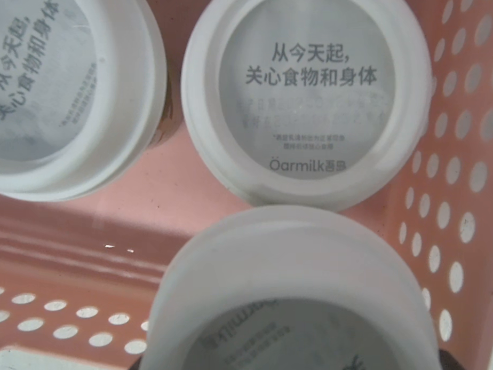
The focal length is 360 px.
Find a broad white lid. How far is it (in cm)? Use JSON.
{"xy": [367, 13], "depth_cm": 10.1}
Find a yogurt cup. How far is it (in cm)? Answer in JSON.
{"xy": [32, 84], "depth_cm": 10.3}
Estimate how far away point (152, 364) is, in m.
0.068
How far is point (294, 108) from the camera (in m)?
0.105
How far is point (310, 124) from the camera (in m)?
0.106
